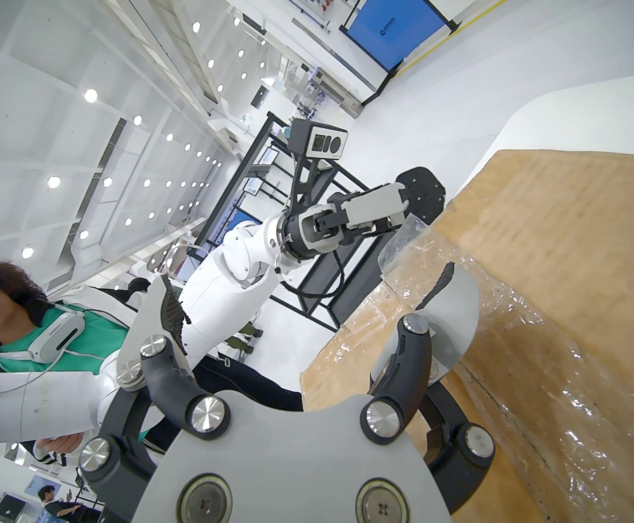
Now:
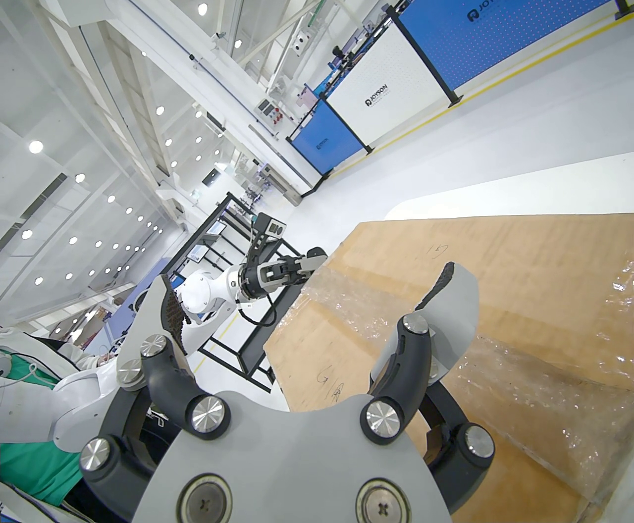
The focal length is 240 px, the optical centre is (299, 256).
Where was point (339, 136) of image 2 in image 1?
[410, 13]
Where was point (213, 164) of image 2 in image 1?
[260, 81]
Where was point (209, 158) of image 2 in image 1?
[255, 73]
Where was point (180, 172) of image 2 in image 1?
[227, 97]
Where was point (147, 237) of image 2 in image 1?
[209, 172]
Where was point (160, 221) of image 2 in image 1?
[218, 154]
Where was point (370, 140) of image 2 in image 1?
[454, 12]
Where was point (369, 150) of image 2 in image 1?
[454, 27]
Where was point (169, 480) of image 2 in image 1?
on the gripper
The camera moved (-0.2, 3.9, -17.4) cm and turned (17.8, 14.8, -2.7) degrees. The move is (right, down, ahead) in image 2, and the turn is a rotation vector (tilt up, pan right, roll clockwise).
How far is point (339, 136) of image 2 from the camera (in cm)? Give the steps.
In image 1: (410, 13)
Lens distortion: too large to triangulate
Depth ≈ 365.7 cm
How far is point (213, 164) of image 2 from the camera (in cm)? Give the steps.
In image 1: (260, 81)
Lens distortion: too large to triangulate
Depth ≈ 537.1 cm
